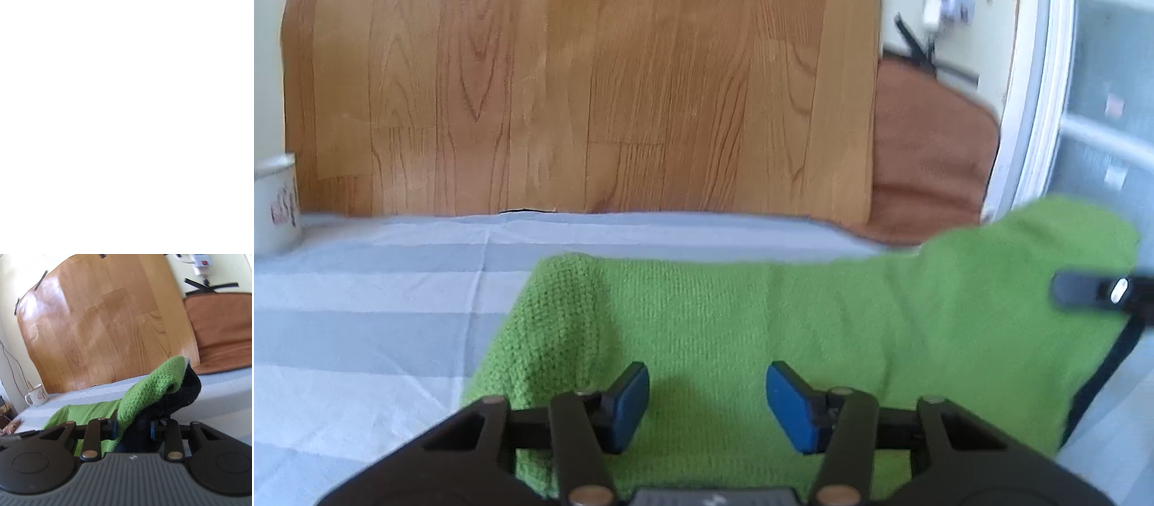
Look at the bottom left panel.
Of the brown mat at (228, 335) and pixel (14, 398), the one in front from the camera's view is the brown mat at (228, 335).
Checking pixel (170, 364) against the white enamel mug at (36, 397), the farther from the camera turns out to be the white enamel mug at (36, 397).
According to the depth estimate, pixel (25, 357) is 62.9 centimetres from the camera.
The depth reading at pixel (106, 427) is 9.2 centimetres.
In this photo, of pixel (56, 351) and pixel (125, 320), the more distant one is pixel (56, 351).
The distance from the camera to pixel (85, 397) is 50.5 centimetres.
